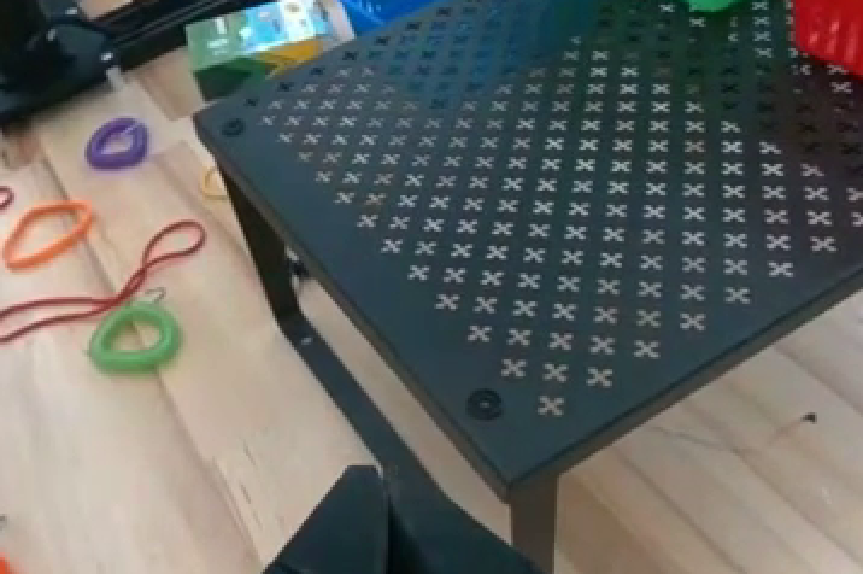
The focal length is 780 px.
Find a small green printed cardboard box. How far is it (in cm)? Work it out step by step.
Pixel: (266, 37)
Edges: (193, 66), (325, 13)
Size in the image = √((325 - 193)² + (66 - 13)²) = 142 px
Actual size ≈ 10.8 cm
Distance = focal length × actual size / size in the image = 780 × 10.8 / 142 = 59.3 cm
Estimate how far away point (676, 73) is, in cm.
28.3
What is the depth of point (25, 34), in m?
0.60
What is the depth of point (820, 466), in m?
0.32
